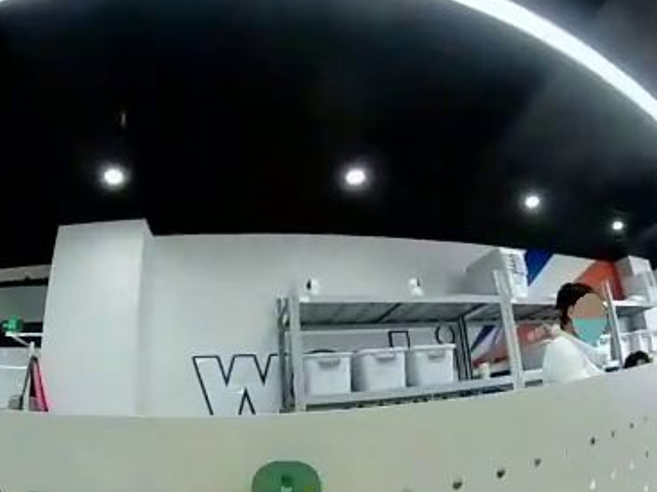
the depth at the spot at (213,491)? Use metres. 0.11 metres
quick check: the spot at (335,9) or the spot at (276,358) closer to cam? the spot at (335,9)
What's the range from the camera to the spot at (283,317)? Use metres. 2.56 metres
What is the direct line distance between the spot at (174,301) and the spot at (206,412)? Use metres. 0.83 metres
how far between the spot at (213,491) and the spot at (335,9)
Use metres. 2.30 metres
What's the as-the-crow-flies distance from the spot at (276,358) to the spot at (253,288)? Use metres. 0.54 metres
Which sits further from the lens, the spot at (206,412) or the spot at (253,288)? the spot at (253,288)
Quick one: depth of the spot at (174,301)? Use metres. 2.53 metres
